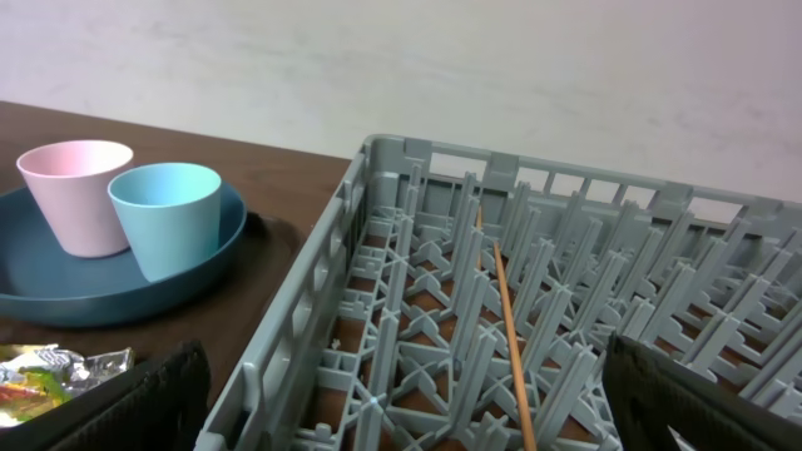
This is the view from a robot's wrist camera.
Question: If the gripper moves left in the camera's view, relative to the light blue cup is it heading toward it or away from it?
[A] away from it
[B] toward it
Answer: B

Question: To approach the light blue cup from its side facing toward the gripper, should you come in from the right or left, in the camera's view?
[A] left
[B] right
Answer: B

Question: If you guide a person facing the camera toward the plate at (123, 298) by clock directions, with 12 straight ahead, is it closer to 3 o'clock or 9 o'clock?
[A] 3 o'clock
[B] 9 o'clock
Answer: A

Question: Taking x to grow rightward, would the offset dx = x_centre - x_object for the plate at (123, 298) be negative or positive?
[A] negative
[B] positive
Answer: B

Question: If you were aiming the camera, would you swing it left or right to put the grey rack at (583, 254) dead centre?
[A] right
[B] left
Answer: A

